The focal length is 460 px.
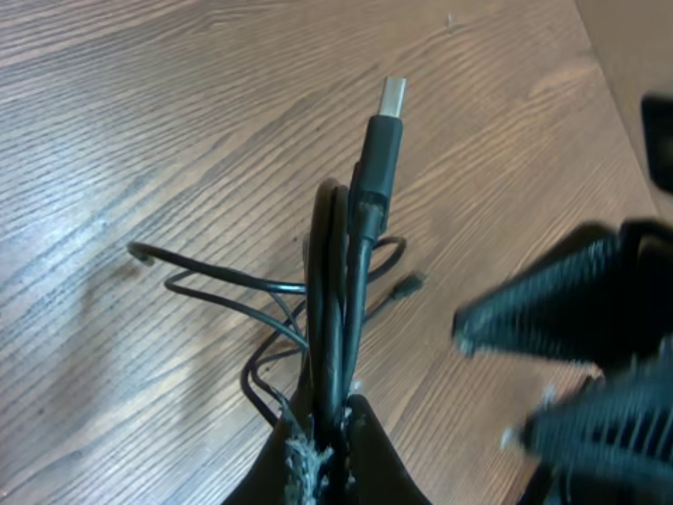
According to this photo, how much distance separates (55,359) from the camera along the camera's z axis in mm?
276

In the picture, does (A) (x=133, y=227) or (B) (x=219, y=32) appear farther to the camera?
(B) (x=219, y=32)

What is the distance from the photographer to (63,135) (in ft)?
0.97

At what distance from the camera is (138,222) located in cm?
31.4

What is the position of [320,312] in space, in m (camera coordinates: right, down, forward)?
(-0.003, 0.011, 0.085)

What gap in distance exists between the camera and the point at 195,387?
0.32 meters

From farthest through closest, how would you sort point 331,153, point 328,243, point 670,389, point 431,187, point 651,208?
point 651,208, point 431,187, point 331,153, point 670,389, point 328,243

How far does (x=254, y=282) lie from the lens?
358 millimetres

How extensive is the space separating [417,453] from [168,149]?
34.6cm

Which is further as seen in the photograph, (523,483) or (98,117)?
(523,483)

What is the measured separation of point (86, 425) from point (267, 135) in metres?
0.25

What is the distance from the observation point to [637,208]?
78.7cm

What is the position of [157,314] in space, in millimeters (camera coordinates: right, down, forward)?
(-123, 43, 314)

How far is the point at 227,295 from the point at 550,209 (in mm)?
477

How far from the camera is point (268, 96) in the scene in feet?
1.27

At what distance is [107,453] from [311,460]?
274 millimetres

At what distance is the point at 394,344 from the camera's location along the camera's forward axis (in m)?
0.43

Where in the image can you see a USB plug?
(391, 101)
